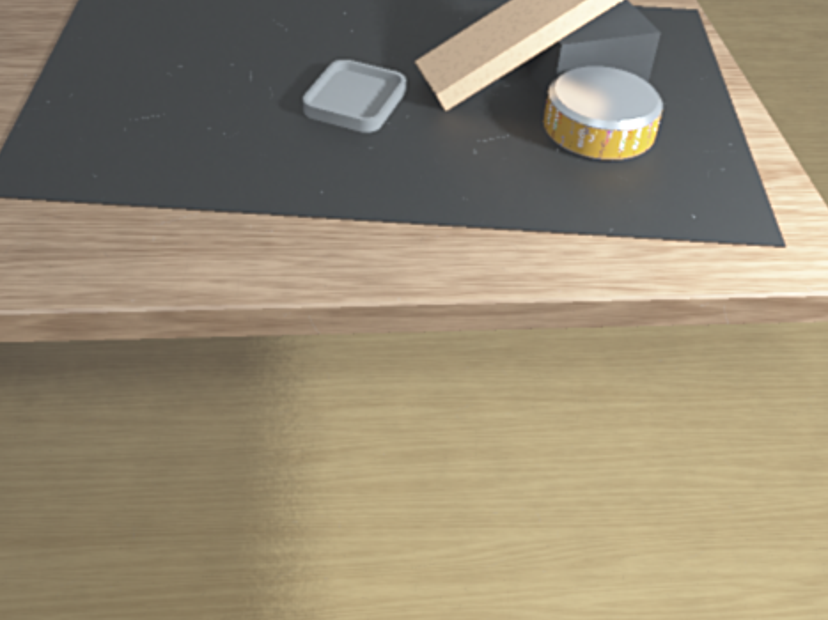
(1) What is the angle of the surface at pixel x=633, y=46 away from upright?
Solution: 0°
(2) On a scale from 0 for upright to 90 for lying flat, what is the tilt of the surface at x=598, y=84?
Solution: 90°
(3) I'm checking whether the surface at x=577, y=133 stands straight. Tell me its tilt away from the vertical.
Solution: 0°
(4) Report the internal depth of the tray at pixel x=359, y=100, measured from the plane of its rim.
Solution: 0.3 inches
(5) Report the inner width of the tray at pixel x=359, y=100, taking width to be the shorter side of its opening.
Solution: 2.3 inches
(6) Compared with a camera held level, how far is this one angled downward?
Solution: 43°
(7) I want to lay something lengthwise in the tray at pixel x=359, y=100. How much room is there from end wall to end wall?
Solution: 2.7 inches
